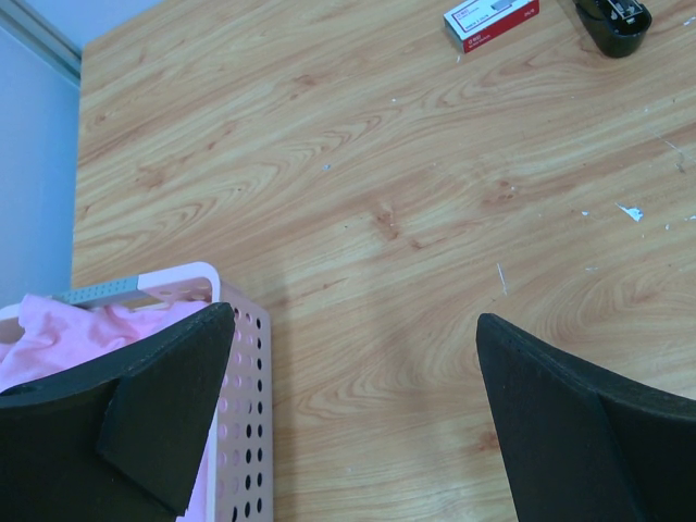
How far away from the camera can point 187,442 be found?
0.113 meters

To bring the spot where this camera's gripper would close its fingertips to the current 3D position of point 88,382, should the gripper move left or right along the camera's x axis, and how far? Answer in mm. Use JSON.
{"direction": "left", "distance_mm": 49}

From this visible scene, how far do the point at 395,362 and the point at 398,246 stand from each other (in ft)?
0.285

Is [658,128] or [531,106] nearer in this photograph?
[658,128]

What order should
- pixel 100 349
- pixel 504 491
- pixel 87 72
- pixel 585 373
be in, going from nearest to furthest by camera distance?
pixel 585 373, pixel 504 491, pixel 100 349, pixel 87 72

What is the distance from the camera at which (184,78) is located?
18.76 inches

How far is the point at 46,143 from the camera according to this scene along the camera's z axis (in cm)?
50.2

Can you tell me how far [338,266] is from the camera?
33.4cm

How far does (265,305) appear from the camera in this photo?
0.344 m

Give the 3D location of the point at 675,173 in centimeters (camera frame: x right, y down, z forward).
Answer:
(21.2, -6.0, 27.6)

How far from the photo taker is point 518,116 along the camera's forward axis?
0.327 metres

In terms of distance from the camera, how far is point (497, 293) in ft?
0.946

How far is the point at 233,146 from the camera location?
16.38 inches

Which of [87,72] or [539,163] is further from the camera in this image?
[87,72]

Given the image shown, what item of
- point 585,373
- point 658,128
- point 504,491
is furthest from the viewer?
point 658,128

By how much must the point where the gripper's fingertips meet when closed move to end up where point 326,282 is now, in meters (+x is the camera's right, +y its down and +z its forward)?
(-0.021, -0.005, 0.184)

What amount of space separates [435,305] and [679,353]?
0.475 feet

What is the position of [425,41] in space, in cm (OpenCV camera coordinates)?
(6.4, -20.2, 38.1)

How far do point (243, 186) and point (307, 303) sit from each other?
0.138 m

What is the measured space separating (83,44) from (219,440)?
0.599m

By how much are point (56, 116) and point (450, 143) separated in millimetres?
498

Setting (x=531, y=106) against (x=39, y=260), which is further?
(x=39, y=260)

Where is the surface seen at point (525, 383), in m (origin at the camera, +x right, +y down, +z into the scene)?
(0.042, 0.029, 0.105)

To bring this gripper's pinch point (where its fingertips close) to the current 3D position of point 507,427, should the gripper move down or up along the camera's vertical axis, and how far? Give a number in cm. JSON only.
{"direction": "down", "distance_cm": 2.7}

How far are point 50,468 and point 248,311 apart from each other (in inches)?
9.44

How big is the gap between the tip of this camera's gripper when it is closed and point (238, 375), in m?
0.152

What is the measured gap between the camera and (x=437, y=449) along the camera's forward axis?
0.268m
